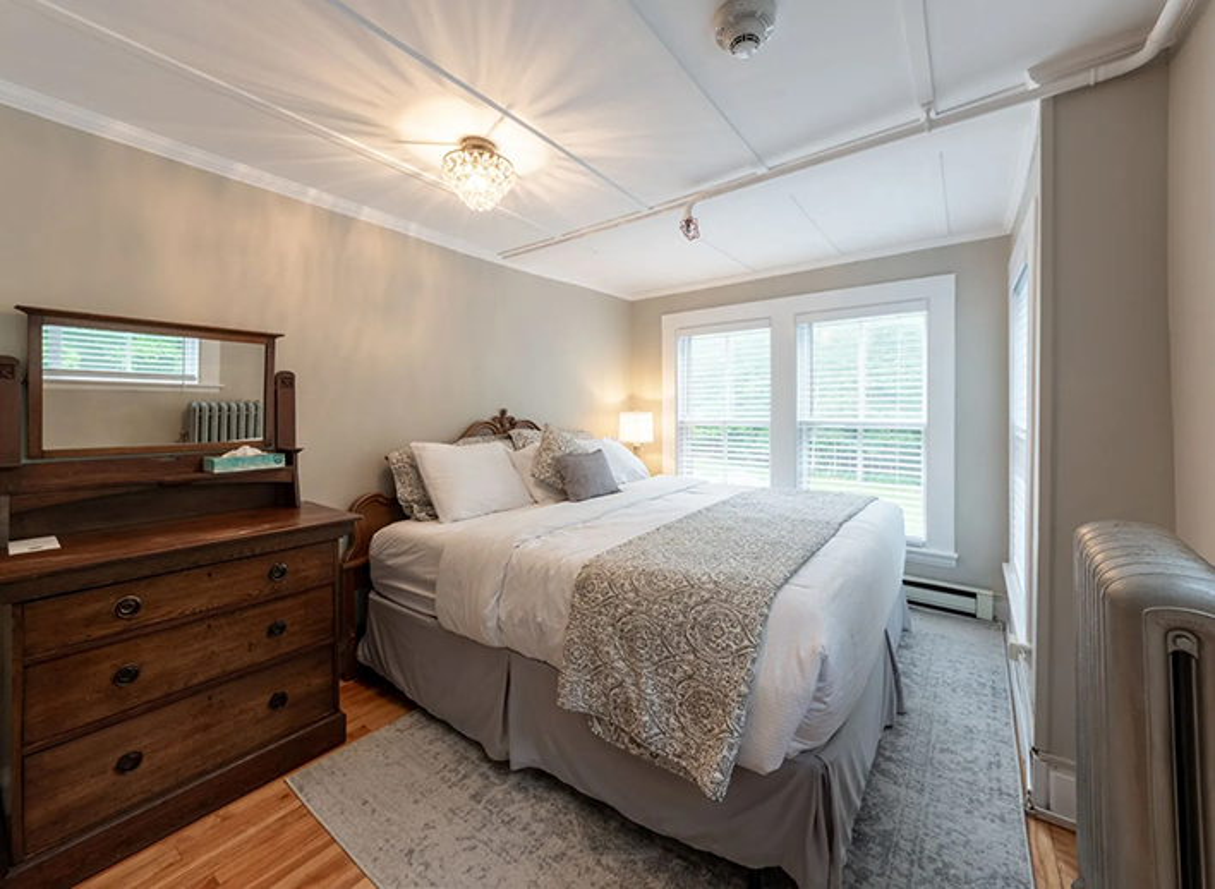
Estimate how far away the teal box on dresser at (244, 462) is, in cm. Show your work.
Edges: (202, 466), (285, 461)
Physical span: about 36.7 cm
Apparent span = sqrt((285 - 202)^2 + (466 - 461)^2) = 83 px
Focal length: about 500 px
Depth = focal length * physical span / apparent span = 500 * 36.7 / 83 = 221.1 cm
